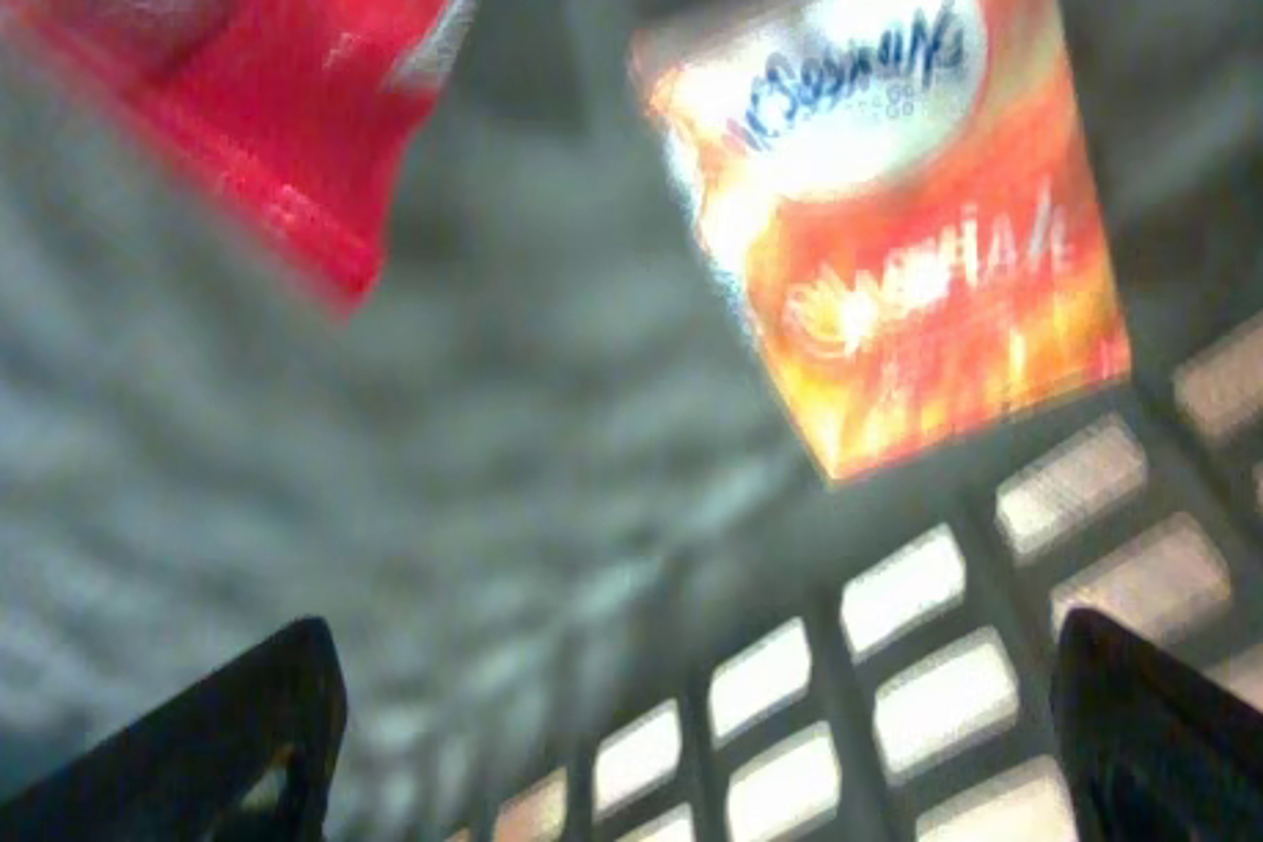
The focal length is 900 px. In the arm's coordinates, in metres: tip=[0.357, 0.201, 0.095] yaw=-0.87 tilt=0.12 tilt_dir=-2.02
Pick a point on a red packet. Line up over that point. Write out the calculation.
Red packet: pixel (857, 94)
Where the gripper would land: (680, 318)
Error right in the picture ≈ 0.021 m
Error up in the picture ≈ 0.048 m
Picture right, in the arm's axes = (cos(yaw), sin(yaw)) = (cos(-0.87), sin(-0.87)) = (0.645, -0.764)
Picture up, in the arm's axes = (-sin(yaw), cos(yaw)) = (0.764, 0.645)
Move = error right × picture right + error up × picture up = 0.021 × (0.645, -0.764) + 0.048 × (0.764, 0.645) = (0.050, 0.015) m
Target = tip + move = (0.357, 0.201) + (0.050, 0.015) = (0.407, 0.216) m
Distance to move = √(0.050² + 0.015²) = 0.052 m
Lined up already (within 0.02 m)? 0.052 ≥ 0.02, so no
